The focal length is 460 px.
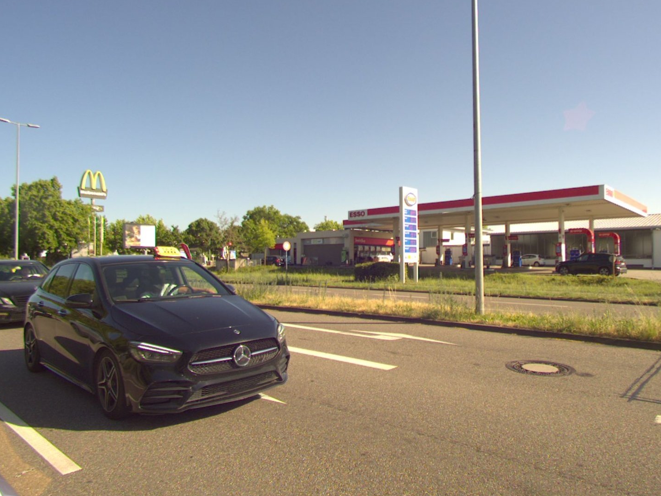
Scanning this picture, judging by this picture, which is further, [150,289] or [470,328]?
[470,328]

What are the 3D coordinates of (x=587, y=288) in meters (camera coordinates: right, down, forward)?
(13.17, 2.00, 22.93)

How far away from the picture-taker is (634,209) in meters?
36.7

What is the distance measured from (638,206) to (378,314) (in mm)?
37643

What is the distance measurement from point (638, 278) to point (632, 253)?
85.5ft

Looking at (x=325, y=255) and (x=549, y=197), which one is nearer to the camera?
(x=549, y=197)

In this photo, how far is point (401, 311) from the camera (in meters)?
10.6

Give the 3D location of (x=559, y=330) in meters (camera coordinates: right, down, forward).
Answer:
(4.10, 1.43, 8.02)

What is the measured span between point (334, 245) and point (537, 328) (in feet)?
159

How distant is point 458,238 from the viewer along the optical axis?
2894 inches

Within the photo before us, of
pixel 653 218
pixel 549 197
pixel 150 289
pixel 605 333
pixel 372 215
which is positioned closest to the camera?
pixel 150 289

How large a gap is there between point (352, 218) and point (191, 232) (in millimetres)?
36418

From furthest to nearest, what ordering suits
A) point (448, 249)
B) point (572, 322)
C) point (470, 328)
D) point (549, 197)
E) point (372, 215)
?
point (448, 249) → point (372, 215) → point (549, 197) → point (470, 328) → point (572, 322)

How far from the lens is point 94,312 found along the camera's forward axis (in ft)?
15.9

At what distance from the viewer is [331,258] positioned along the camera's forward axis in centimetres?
5704

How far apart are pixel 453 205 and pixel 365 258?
2072 cm

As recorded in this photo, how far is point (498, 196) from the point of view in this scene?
34.9m

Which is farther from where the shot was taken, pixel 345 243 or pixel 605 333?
pixel 345 243

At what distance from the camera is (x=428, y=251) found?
2607 inches

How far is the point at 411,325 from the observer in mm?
9797

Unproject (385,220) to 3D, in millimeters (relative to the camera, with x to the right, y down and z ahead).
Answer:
(5533, -2671, 45238)

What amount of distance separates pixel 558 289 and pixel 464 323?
17.2 meters

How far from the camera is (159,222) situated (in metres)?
72.5
